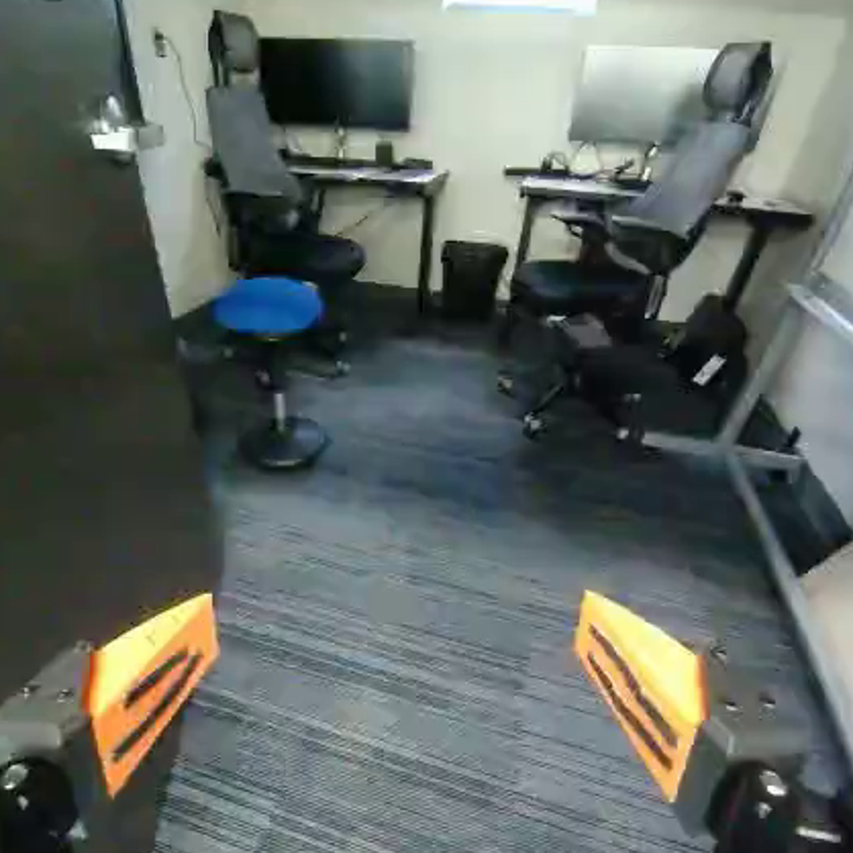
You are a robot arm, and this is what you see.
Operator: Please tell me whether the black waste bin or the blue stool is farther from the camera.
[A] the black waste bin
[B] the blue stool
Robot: [A]
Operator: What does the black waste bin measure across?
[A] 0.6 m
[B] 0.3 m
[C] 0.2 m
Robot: [B]
